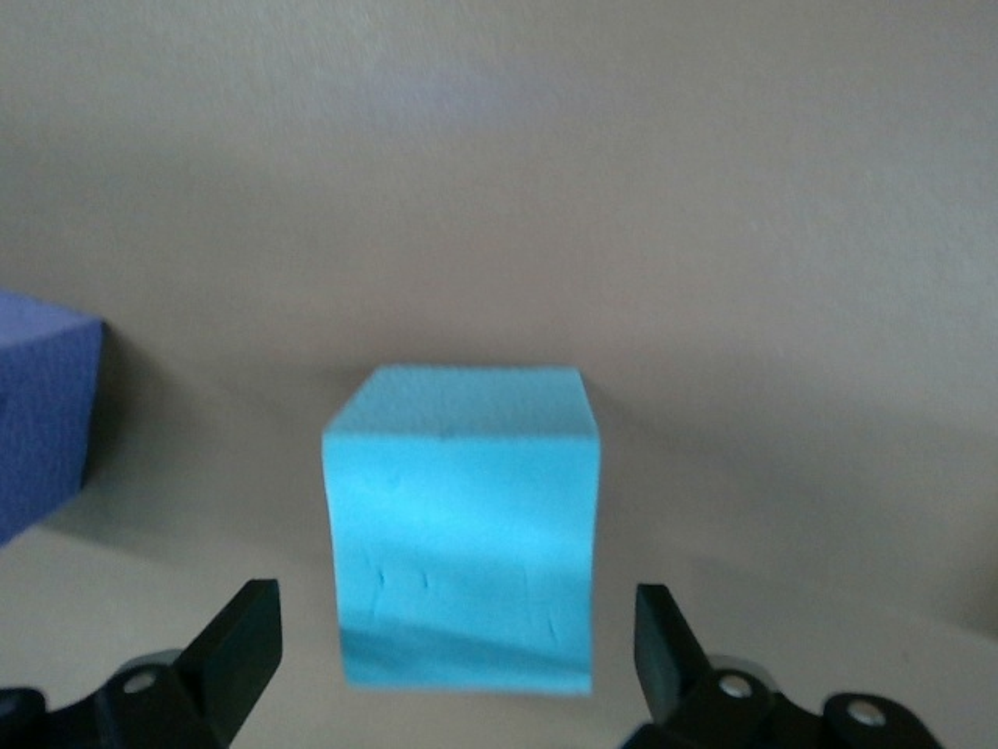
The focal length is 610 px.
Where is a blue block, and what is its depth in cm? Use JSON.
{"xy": [462, 472], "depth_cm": 12.4}
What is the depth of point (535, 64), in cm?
15.8
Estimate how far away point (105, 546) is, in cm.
19.8
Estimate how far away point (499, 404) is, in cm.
14.6
